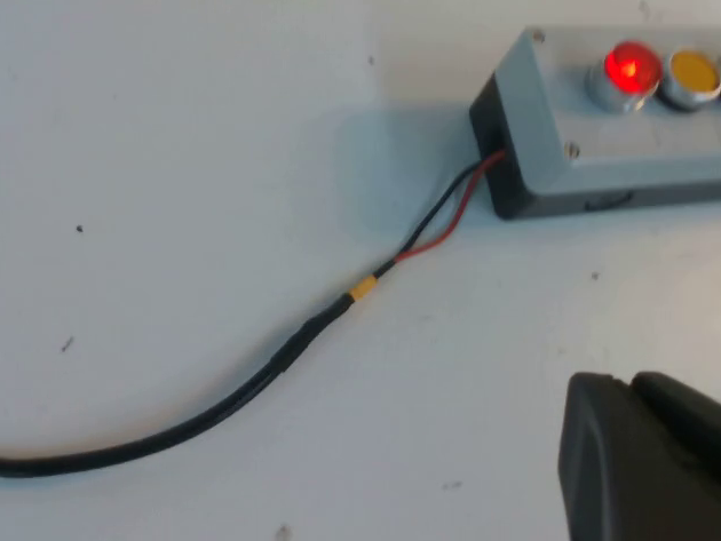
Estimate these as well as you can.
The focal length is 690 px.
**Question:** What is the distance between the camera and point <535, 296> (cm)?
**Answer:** The camera is 33.6 centimetres from point <535, 296>.

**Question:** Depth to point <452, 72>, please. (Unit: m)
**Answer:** It's about 0.374 metres away.

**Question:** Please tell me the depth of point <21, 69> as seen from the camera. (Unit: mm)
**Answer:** Maybe 339 millimetres.

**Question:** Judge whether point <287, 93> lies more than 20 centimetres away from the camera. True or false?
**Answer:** True.

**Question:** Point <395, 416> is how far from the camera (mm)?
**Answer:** It's 308 millimetres away.

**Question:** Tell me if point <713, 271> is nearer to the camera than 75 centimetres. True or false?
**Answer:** True.

